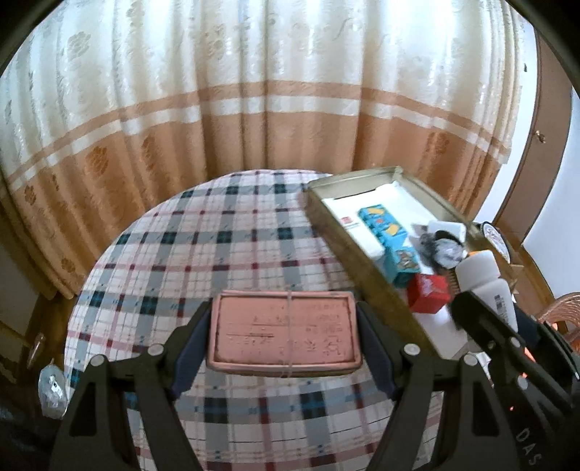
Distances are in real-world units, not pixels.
Please compute the straight-line distance between point column 269, row 332 and point column 141, row 190. Round it. Don't use digits.
Answer:
forty-nine centimetres
What depth does the camera see point column 307, row 282 at? Round it. Don't use digits.
Answer:
twenty-five centimetres
Checking: how far is point column 448, row 189 from my camera right now? Round it. Don't use digits.
Answer:
fifty-three centimetres
Looking at this photo, what's the depth of point column 377, row 211? Round it. Don't use digits.
Answer:
twenty-seven centimetres
Is it the case that point column 306, row 215 is closer to the camera than point column 141, row 190?
Answer:
yes
How long would a straight line from point column 377, row 211 to point column 307, row 282 be? Round it. Don't use digits.
Answer:
thirteen centimetres
I'd like the distance from the camera to point column 218, row 138. Round it. Don't use digits.
Answer:
forty-one centimetres
